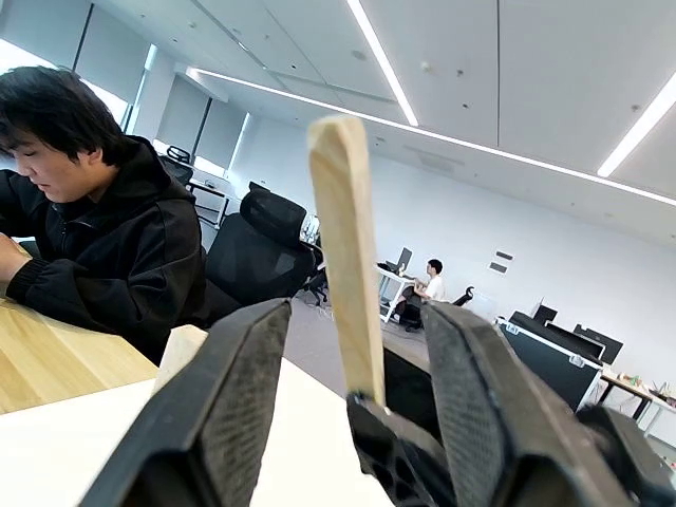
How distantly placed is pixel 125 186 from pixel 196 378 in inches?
31.83

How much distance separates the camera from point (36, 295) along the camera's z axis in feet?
1.777

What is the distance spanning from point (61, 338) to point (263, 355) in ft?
2.103

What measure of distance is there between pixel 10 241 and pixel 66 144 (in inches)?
8.91

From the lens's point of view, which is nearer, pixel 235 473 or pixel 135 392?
pixel 235 473

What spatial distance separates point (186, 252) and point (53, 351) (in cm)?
29.4

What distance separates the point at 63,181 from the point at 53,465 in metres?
0.535

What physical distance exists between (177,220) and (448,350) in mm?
766

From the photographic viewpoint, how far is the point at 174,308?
2.207 ft

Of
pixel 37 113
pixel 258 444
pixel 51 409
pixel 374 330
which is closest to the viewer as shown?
pixel 258 444

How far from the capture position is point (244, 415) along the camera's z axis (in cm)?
6.7

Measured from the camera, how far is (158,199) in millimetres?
722

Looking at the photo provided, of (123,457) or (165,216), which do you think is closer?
(123,457)

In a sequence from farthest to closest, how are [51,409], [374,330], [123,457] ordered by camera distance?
1. [51,409]
2. [374,330]
3. [123,457]

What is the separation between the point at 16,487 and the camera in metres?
0.295

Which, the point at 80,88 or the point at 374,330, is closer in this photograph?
the point at 374,330

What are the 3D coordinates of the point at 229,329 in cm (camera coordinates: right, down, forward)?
(-2.7, 1.2, 7.4)

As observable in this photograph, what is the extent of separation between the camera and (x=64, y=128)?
575 millimetres

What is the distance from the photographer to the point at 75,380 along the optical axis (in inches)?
18.03

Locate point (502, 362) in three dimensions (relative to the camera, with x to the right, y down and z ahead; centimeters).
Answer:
(3.1, 1.7, 6.3)

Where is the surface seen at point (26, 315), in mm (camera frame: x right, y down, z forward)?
(-548, 65, 543)

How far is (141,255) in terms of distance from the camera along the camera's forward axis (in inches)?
26.35

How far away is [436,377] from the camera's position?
3.29 inches
